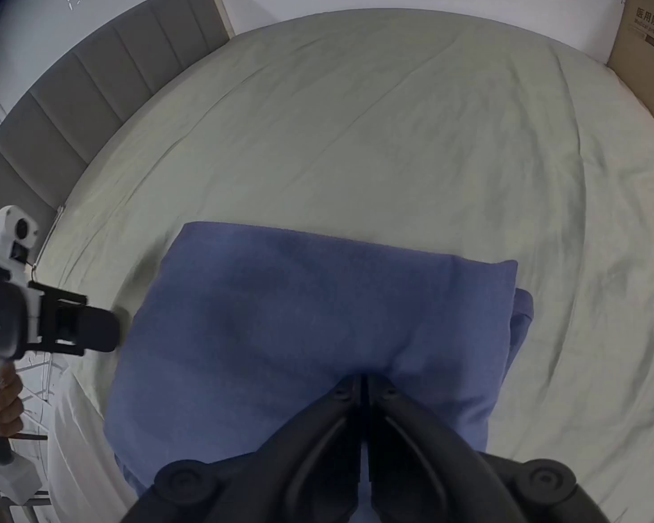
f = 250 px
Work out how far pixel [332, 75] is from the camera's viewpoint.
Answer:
11.4 in
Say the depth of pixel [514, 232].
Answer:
5.5 in
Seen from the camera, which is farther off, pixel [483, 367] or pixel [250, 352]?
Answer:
pixel [250, 352]
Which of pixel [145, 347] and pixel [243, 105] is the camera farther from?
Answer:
pixel [243, 105]
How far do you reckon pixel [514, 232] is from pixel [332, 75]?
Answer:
12.0 in
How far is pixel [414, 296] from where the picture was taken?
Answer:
4.4 in
